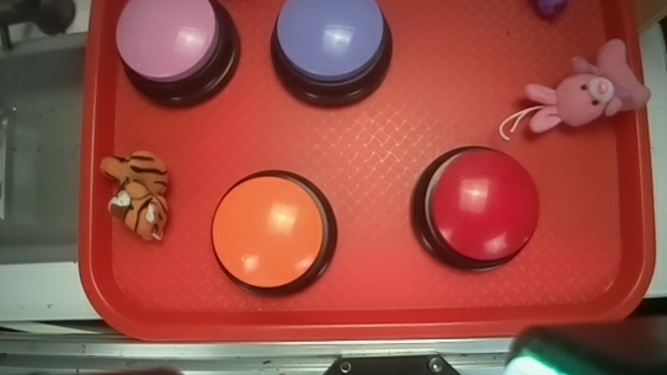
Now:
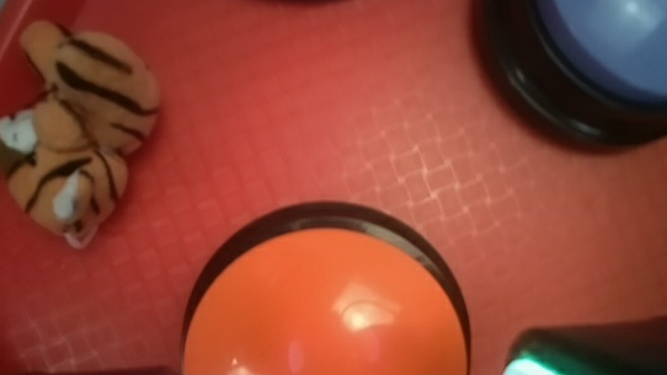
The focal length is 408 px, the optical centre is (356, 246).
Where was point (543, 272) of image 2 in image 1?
[355, 165]
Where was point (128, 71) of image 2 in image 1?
[153, 160]
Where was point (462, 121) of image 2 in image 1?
[291, 118]
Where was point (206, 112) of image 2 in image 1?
[186, 165]
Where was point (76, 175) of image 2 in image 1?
[150, 204]
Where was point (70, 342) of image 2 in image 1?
[171, 284]
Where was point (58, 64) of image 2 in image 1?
[130, 166]
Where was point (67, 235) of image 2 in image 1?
[153, 234]
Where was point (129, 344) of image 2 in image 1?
[196, 273]
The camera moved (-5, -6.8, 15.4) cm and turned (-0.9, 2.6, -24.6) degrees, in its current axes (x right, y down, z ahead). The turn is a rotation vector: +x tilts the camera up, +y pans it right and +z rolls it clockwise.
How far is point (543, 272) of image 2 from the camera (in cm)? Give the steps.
In image 1: (355, 165)
Lens distortion: small
Corrected for the turn = (355, 165) rotated by (0.9, -2.6, 24.6) degrees = (372, 162)
Shift in x = 372 - 543 = -171 px
Pixels from centre = 372 - 356 = 16 px
Depth = (focal length × move right - pixels from centre × move ahead) / shift = (408 × (-5) - 16 × 15.4) / (-171) = (-2040 - 246.4) / (-171) = -2286.4 / (-171) = 13.4 cm
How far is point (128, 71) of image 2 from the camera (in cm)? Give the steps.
In image 1: (153, 160)
Lens distortion: too large to triangulate
Depth ≈ 9.4 cm
